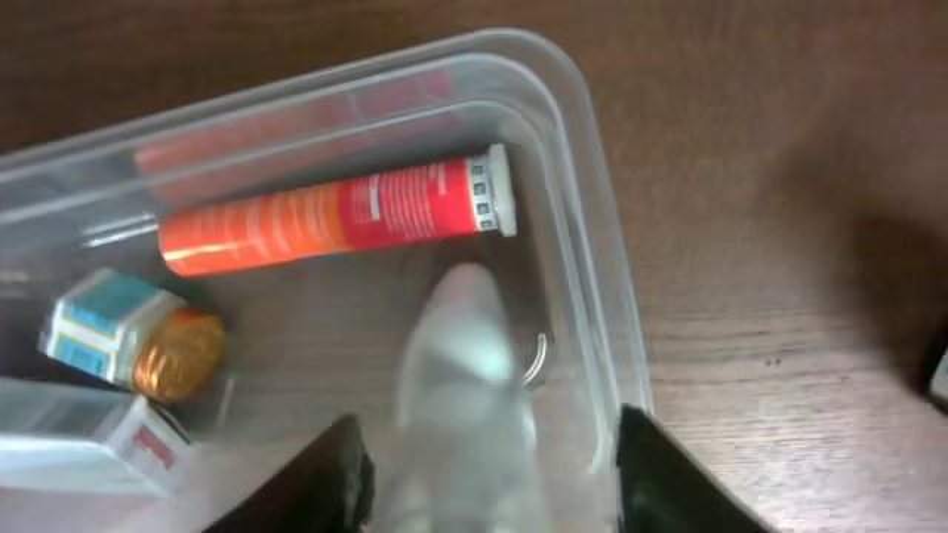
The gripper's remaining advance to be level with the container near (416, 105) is 13.8 centimetres.
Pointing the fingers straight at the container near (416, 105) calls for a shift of 2.3 centimetres left and 4.8 centimetres up.
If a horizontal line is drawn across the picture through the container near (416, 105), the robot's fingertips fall below it.
